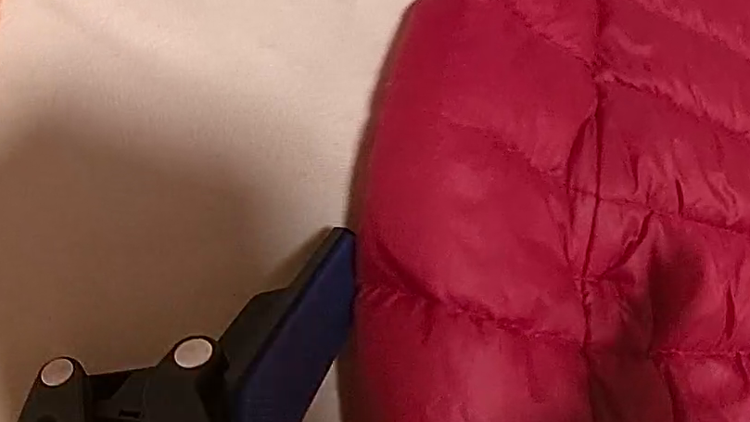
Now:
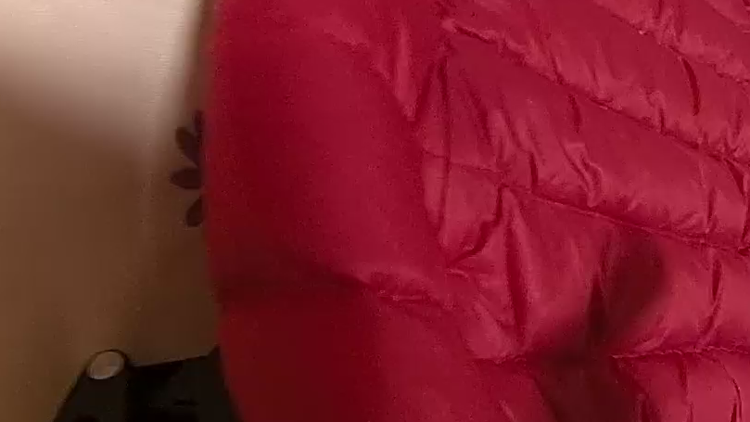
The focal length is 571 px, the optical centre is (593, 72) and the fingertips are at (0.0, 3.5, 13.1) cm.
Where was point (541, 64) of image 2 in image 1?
[689, 103]
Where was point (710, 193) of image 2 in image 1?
out of view
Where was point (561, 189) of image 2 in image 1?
[705, 212]
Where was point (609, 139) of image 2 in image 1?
[745, 168]
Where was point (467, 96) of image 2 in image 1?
[619, 139]
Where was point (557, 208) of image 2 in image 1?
[700, 227]
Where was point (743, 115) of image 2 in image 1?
out of view
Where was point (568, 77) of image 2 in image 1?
[712, 114]
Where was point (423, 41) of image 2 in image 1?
[578, 97]
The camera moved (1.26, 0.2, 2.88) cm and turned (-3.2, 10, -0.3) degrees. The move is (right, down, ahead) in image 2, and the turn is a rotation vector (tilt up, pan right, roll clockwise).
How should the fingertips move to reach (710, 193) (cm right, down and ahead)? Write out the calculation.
In image 1: out of view, so can't triangulate
Depth by eye ≈ 16.9 cm
Right of the camera ≈ 3.6 cm
Down from the camera ≈ 3.7 cm
Offset = (right, down, depth) - fingertips = (3.6, 3.7, 16.9) - (0.0, 3.5, 13.1) = (3.6, 0.2, 3.8) cm
Between the fingers? no
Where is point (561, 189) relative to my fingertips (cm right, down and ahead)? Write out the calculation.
In image 1: (705, 212)
Lens distortion: too large to triangulate
Depth by eye ≈ 12.9 cm
Right of the camera = (x - centre x) * depth / focal length = (561 - 593) * 12.9 / 571 = -0.7 cm
Down from the camera = (y - centre y) * depth / focal length = (189 - 72) * 12.9 / 571 = 2.6 cm
Offset = (right, down, depth) - fingertips = (-0.7, 2.6, 12.9) - (0.0, 3.5, 13.1) = (-0.7, -0.9, -0.2) cm
Between the fingers? yes
